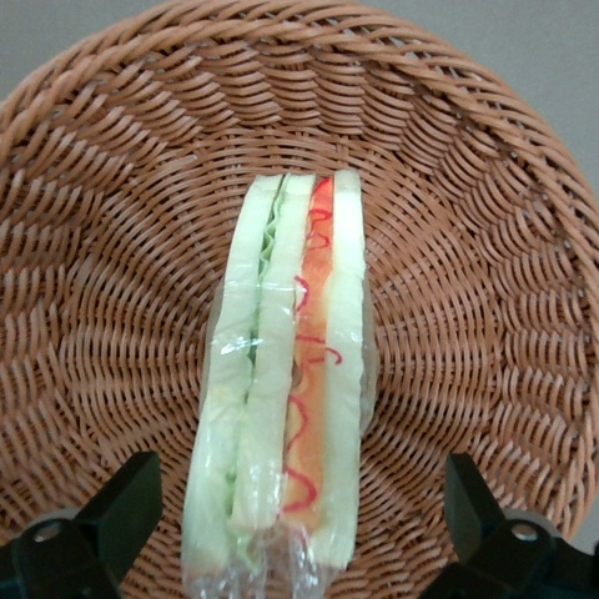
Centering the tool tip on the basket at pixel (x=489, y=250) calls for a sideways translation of 3 in right.
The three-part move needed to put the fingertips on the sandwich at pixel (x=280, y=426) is 0 in left, 1 in up and 1 in back.
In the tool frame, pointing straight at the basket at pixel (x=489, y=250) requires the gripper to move up.
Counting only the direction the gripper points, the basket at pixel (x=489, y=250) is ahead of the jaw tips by 3 in.
